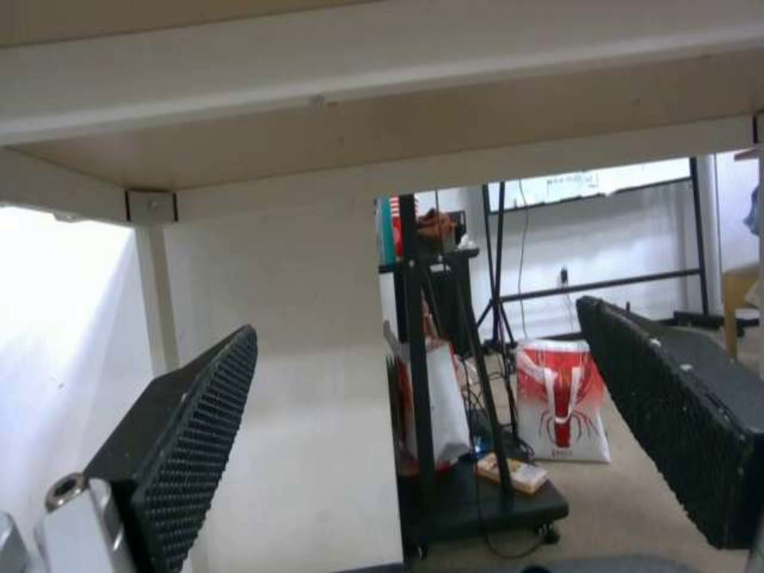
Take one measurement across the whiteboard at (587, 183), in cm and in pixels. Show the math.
Actual span: about 130.5 cm
Edge pixels: (505, 195), (689, 170)
Span in the image = sqrt((689 - 505)^2 + (195 - 170)^2) = 186 px
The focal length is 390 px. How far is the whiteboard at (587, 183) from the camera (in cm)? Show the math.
Distance from the camera = focal length * actual span / span in the image = 390 * 130.5 / 186 = 273.6 cm
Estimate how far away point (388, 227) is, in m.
1.020
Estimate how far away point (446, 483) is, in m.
1.108
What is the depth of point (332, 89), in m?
0.291
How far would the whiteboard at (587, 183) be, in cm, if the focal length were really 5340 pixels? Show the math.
Distance from the camera = focal length * actual span / span in the image = 5340 * 130.5 / 186 = 3746.6 cm
